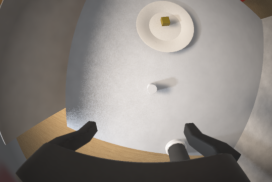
Are you pointing at the cylinder @ 152,88 closely enough that the miss is under 40 mm?
yes
how should u move the fingers to reach the block @ 165,21 (side, height, depth)
I need it in mm.
61 mm to the right, 204 mm up and 247 mm forward
Which vertical way does the arm shift, in its camera's picture, to aim straight at the plate @ 166,33?
up
